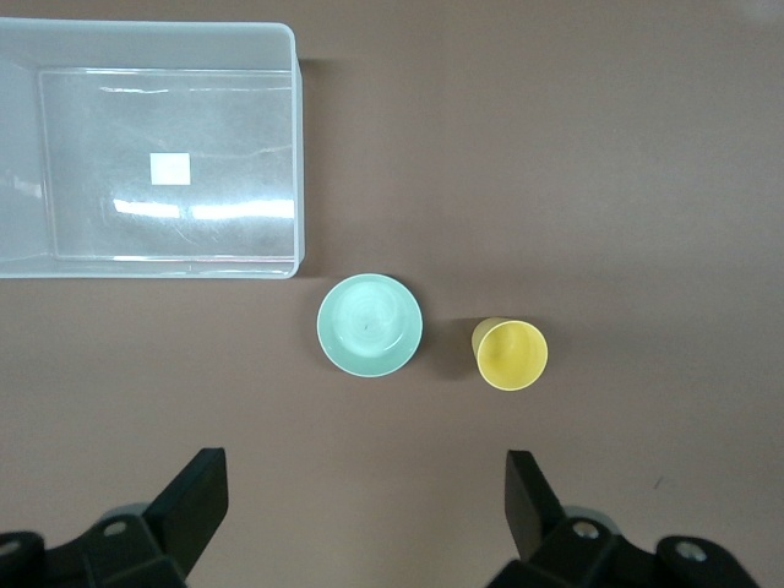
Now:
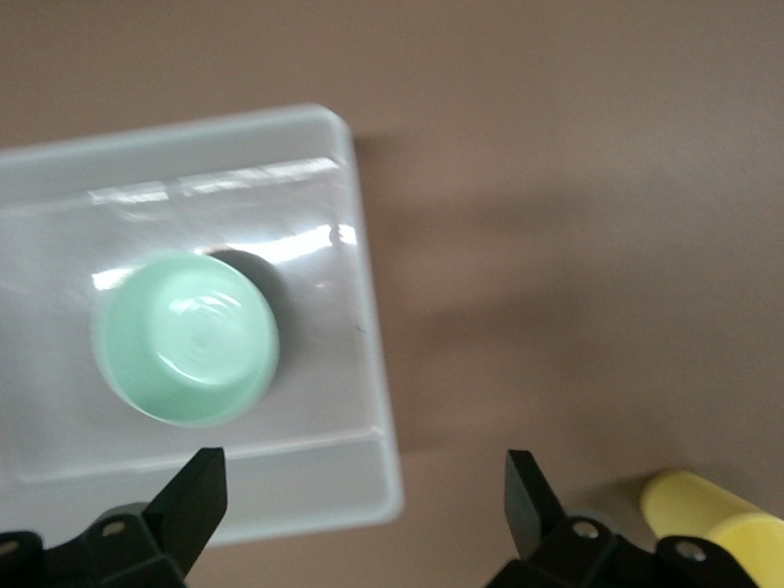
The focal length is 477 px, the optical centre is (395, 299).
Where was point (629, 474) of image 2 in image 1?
[466, 314]
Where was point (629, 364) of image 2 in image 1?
[473, 237]
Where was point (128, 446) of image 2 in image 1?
[133, 244]
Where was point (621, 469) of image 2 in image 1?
[461, 310]
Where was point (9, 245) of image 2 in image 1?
[75, 95]
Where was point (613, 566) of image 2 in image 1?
on the gripper
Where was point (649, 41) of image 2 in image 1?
[507, 25]
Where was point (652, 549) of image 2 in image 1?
on the gripper
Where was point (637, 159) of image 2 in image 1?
[492, 101]
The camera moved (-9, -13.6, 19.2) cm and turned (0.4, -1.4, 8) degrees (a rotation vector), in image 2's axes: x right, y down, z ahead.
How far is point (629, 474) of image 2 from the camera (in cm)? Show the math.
Match in image 1: (466, 314)
Lens distortion: small
Without the rotation = (466, 314) rotated by (-0.4, 1.4, -8) degrees = (480, 307)
Disparity in y = 307 − 474 = -167 px
Pixels from centre = 307 − 299 = 8 px
Depth = (focal length × move down − pixels from centre × move ahead) / disparity = (477 × (-13.6) − 8 × 19.2) / (-167) = (-6487.2 − 153.6) / (-167) = -6640.8 / (-167) = 39.8 cm
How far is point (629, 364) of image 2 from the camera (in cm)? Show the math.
Match in image 1: (473, 237)
Lens distortion: small
Without the rotation = (473, 237) rotated by (-0.4, 1.4, -8) degrees = (476, 229)
Disparity in x = 476 − 629 = -153 px
Pixels from centre = 476 − 395 = 81 px
Depth = (focal length × move right − pixels from centre × move ahead) / disparity = (477 × (-9) − 81 × 19.2) / (-153) = (-4293 − 1555.2) / (-153) = -5848.2 / (-153) = 38.2 cm
